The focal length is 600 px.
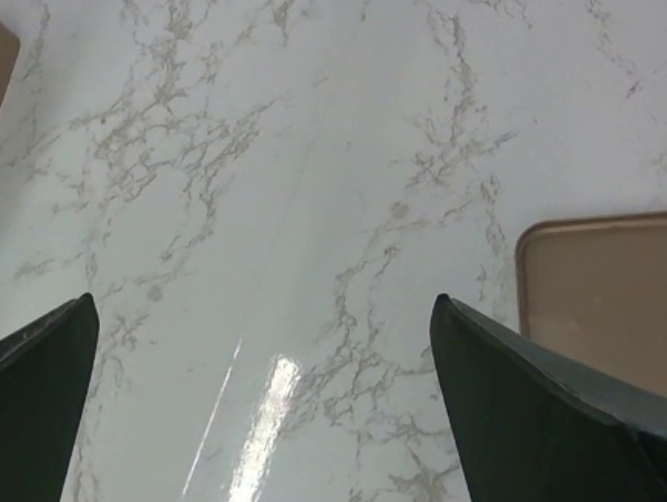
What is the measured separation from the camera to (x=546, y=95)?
1.414ft

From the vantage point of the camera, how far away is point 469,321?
128mm

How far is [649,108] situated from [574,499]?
0.391 metres

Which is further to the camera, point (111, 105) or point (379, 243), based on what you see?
point (111, 105)

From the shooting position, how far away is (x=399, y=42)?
1.547ft

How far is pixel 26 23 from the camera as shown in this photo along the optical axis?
1.906ft

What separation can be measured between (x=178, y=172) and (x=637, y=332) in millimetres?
342

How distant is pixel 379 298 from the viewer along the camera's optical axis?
0.412m

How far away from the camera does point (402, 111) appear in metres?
0.452

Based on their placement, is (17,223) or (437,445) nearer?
(437,445)

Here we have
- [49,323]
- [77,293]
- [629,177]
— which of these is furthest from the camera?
[77,293]

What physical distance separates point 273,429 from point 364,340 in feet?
0.277

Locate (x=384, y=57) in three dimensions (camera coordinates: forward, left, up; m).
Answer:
(0.470, -0.039, 0.152)

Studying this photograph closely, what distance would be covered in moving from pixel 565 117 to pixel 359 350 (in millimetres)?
212

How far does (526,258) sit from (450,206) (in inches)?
2.40

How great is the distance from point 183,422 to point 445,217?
232 mm

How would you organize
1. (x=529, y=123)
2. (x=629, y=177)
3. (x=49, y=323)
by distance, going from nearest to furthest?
1. (x=49, y=323)
2. (x=629, y=177)
3. (x=529, y=123)

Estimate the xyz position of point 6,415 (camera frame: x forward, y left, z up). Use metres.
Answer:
(0.095, 0.054, -0.027)

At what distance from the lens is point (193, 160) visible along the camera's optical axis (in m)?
0.481

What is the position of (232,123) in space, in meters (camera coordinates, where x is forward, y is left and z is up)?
(0.484, 0.083, 0.105)

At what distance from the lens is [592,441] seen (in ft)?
0.265

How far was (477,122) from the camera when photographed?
43.6 cm
